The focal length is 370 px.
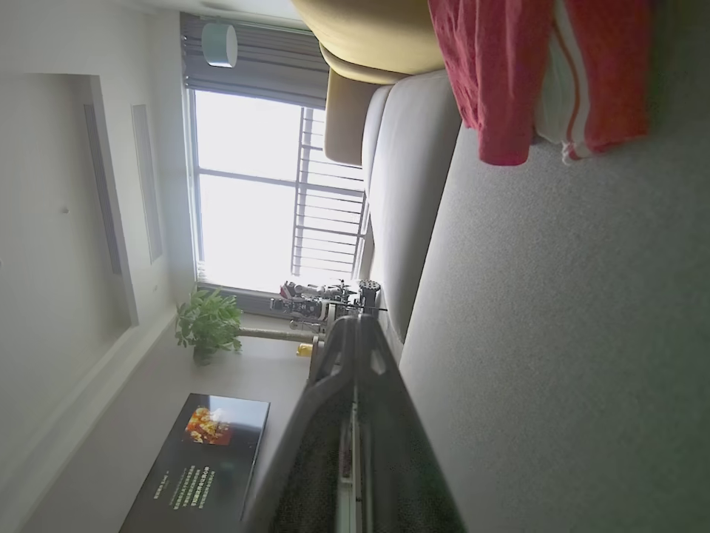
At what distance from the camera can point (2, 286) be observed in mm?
2110

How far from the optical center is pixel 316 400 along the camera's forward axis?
0.237ft

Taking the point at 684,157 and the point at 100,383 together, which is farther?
the point at 100,383

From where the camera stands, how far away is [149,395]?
120.25 inches

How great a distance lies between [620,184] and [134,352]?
3.631m

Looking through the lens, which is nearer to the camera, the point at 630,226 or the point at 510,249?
the point at 630,226

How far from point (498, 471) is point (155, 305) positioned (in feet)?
13.090

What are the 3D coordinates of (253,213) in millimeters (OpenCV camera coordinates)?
(-1154, -596, 4194)

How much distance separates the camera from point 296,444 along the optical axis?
64 millimetres

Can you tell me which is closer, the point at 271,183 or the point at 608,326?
the point at 608,326

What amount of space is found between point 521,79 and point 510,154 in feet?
0.130

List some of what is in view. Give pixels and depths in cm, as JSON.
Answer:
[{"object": "garment", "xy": [543, 74], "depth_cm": 18.6}]

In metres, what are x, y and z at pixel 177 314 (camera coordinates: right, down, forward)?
(-1.839, 0.506, 3.795)

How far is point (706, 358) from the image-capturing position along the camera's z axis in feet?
0.413

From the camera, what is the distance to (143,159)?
10.486 ft

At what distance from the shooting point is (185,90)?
339.5cm

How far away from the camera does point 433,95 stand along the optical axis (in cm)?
64.8

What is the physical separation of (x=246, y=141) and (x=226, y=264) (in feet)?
4.863
